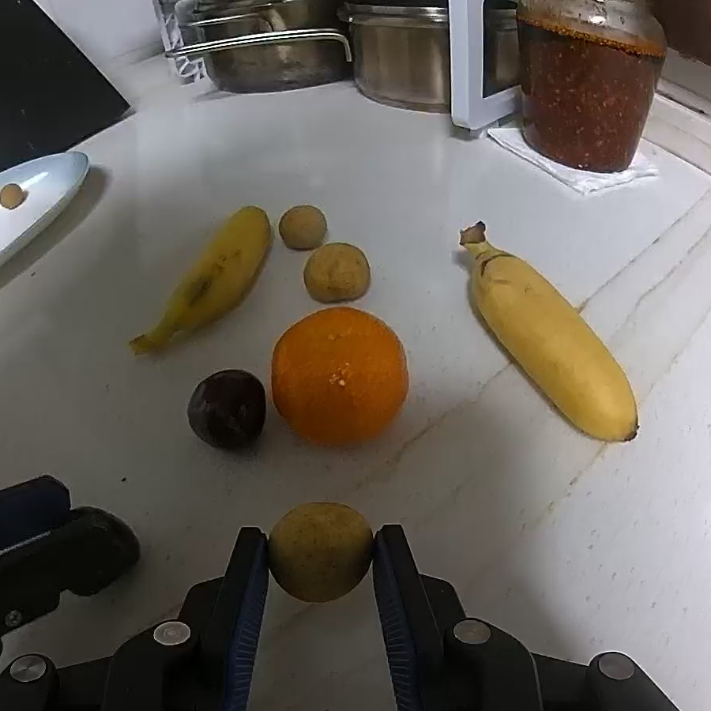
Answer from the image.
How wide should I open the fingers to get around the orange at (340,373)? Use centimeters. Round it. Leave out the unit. 4
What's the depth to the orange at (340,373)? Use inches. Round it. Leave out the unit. 6
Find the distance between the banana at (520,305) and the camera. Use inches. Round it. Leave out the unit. 7
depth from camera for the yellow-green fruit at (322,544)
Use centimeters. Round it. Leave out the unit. 11
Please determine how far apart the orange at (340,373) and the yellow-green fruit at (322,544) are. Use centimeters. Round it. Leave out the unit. 6
